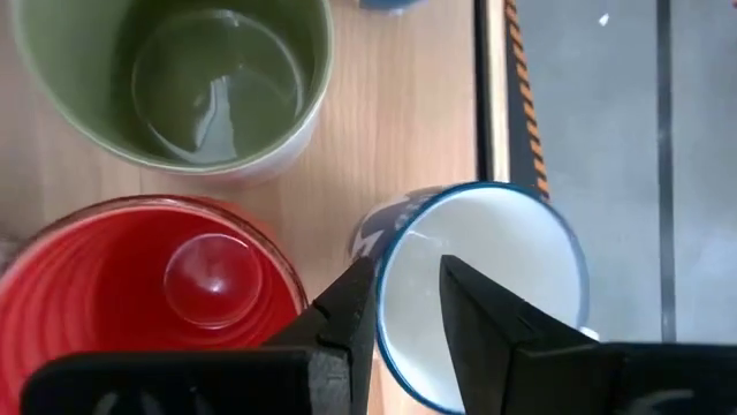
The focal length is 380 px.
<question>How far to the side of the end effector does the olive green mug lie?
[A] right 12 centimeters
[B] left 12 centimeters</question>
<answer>[B]</answer>
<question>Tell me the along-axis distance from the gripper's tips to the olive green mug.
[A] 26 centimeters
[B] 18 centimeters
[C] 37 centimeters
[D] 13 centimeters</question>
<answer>[D]</answer>
